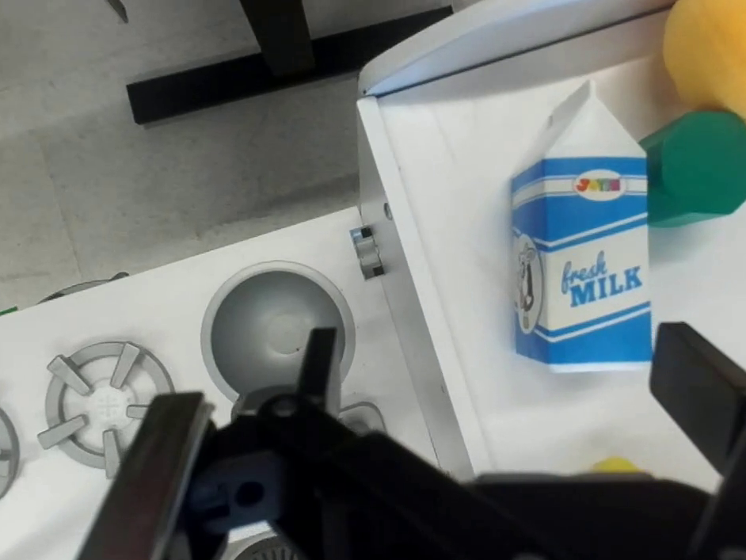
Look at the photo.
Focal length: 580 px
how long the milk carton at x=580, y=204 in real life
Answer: 10.5 centimetres
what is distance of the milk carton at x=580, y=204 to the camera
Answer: 20.7 centimetres
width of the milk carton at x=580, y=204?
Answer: 4.9 centimetres
